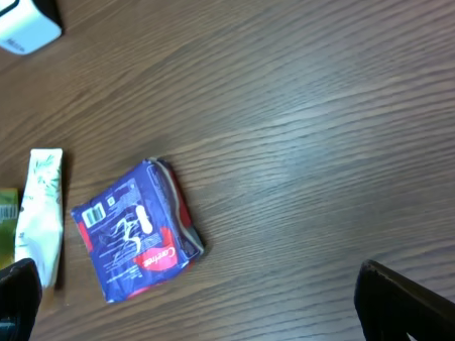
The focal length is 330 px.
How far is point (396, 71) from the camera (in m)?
0.321
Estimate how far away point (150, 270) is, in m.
0.350
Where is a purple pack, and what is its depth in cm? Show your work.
Pixel: (132, 221)
Opposite edges: (117, 181), (158, 283)
Size in pixels = sqrt((158 - 117)^2 + (283 - 181)^2) = 110 px
Actual size ≈ 11.9 cm
Distance from the camera = focal length * actual size / size in pixels = 330 * 11.9 / 110 = 35.7 cm
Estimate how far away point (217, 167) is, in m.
0.385
